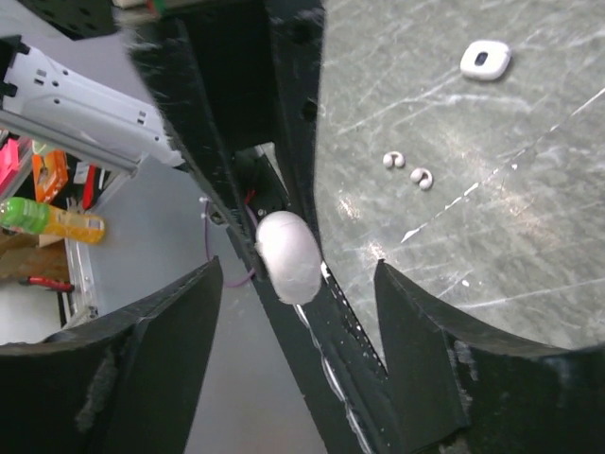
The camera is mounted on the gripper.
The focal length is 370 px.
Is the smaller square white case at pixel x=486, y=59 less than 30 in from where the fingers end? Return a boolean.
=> true
